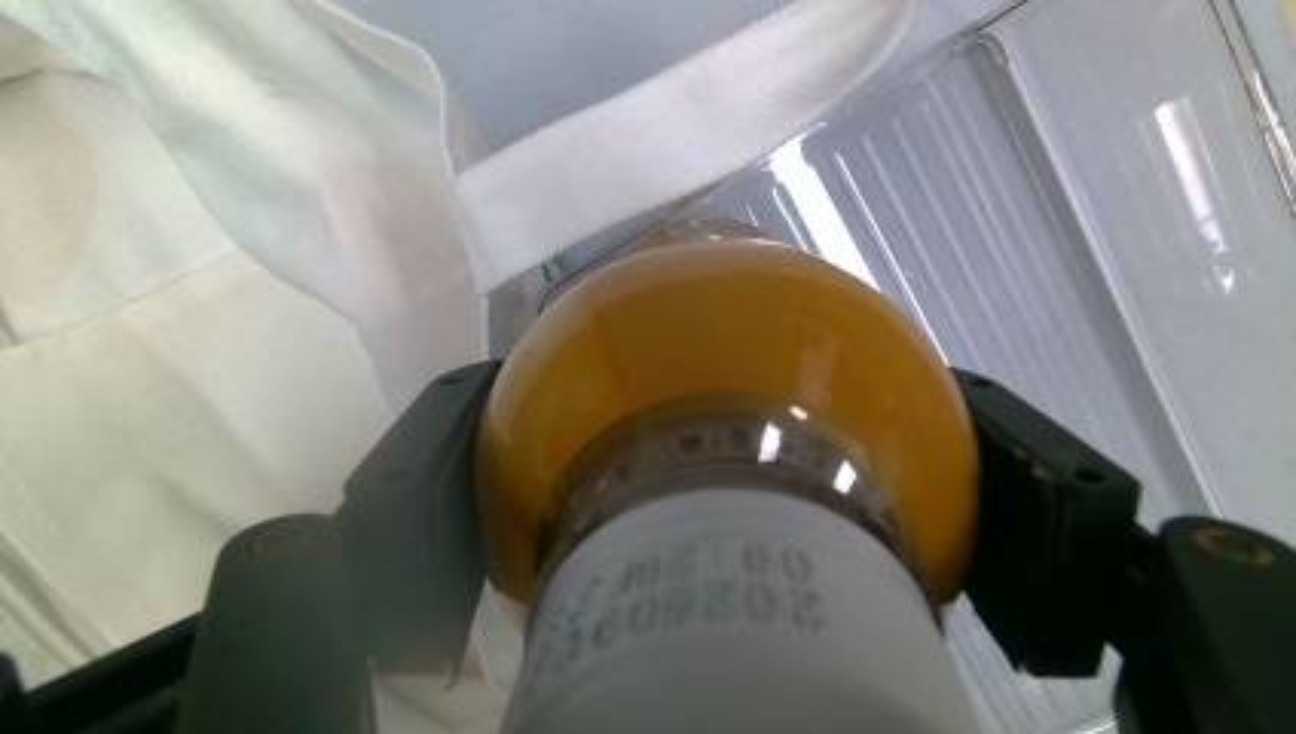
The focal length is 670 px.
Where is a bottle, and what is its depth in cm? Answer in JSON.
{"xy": [725, 448], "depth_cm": 6.9}
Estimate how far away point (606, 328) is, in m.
0.077
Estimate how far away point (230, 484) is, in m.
0.248
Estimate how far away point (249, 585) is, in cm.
6.2
